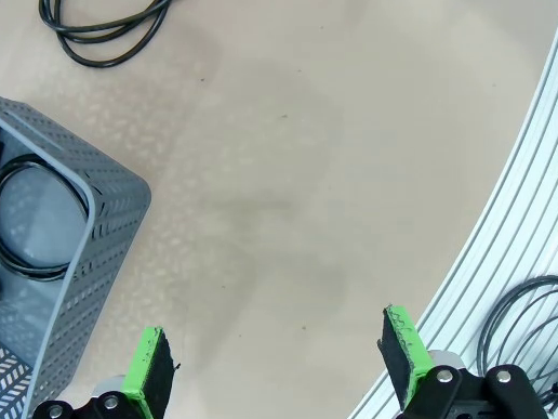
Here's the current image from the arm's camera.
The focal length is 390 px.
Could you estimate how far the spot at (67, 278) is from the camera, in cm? 23.4 centimeters
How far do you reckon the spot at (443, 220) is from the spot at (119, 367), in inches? 14.4 inches
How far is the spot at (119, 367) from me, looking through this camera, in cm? 38.0 centimeters
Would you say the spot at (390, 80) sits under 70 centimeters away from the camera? yes
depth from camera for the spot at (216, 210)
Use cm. 35.2 centimeters
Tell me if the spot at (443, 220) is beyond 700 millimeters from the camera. no
